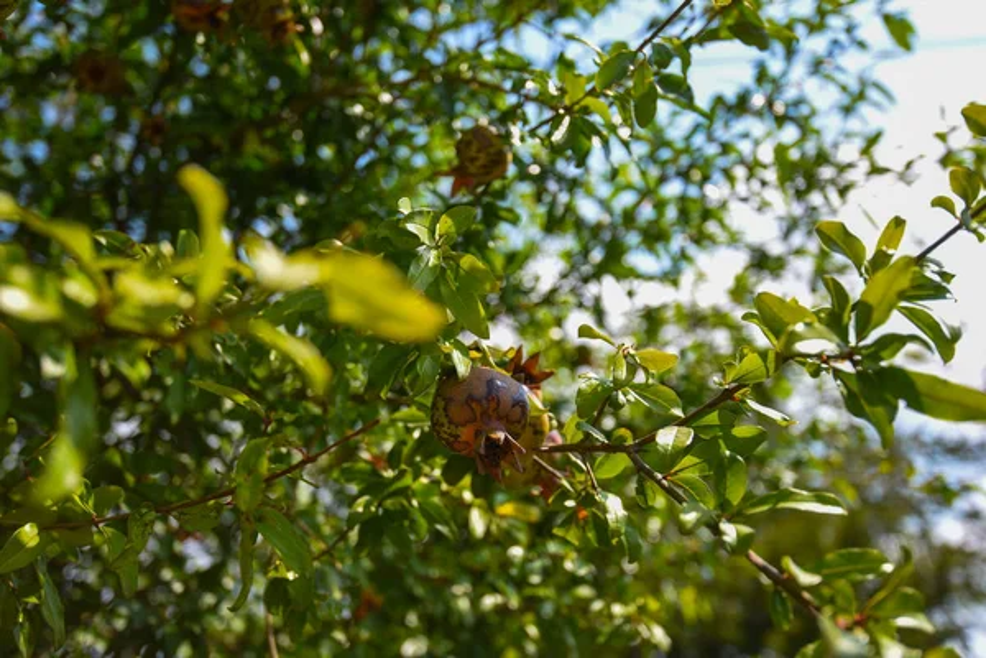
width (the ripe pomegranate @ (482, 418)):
7 cm
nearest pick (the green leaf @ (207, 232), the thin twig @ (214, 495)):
the green leaf
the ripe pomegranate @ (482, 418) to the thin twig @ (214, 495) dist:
16 cm
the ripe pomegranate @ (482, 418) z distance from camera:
68 cm
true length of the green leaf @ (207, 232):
6 cm
